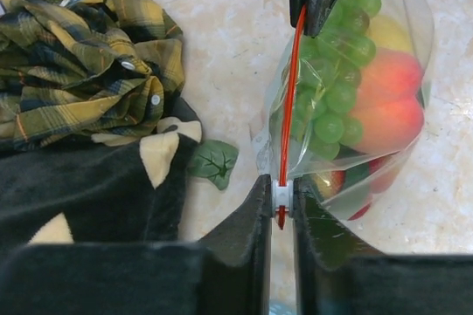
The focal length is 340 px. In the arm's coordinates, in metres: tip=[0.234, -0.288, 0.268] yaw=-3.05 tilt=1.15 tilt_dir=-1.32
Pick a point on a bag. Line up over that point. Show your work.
Bag: at (362, 85)
Where the gripper would land: (284, 186)
Error right in the picture ≈ 0.029 m
Error up in the picture ≈ 0.066 m
Picture right, in the arm's axes = (cos(yaw), sin(yaw)) = (cos(-3.05), sin(-3.05)) = (-0.996, -0.091)
Picture up, in the arm's axes = (-sin(yaw), cos(yaw)) = (0.091, -0.996)
Move = error right × picture right + error up × picture up = 0.029 × (-0.996, -0.091) + 0.066 × (0.091, -0.996) = (-0.023, -0.068) m
New position = tip + move = (0.234, -0.288) + (-0.023, -0.068) = (0.211, -0.356) m
Length of the move = √((-0.023)² + (-0.068)²) = 0.072 m
Lined up to begin with (within 0.02 m)? 0.072 ≥ 0.02, so no
